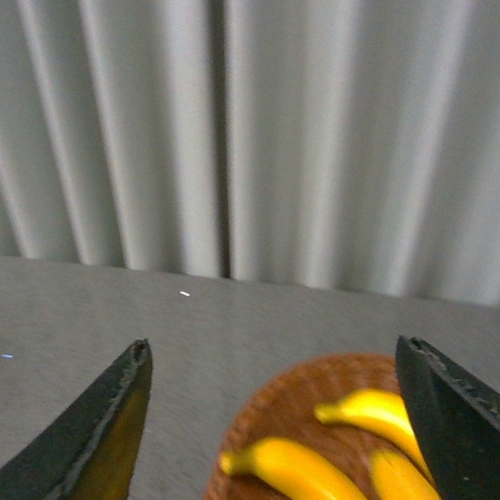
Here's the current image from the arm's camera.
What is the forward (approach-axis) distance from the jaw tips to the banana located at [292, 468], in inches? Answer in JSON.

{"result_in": 4.7}

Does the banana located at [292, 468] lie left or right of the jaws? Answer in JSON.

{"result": "right"}

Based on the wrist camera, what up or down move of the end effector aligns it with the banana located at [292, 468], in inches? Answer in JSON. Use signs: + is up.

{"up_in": -9.2}

